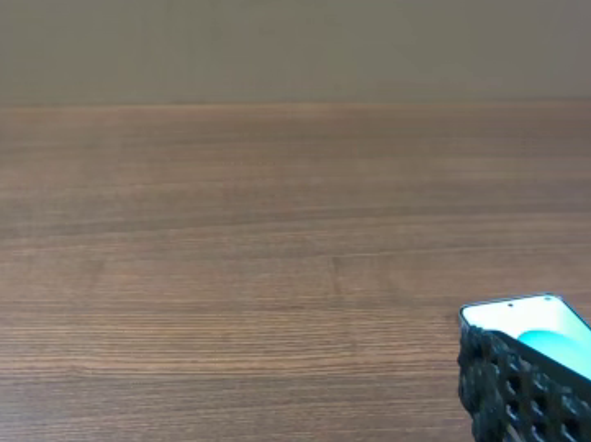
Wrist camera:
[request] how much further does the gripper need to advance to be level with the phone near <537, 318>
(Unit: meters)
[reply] Looks like 0.175 meters.
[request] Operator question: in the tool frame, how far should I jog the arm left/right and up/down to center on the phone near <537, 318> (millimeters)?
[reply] Move the gripper 191 millimeters right and 151 millimeters down.
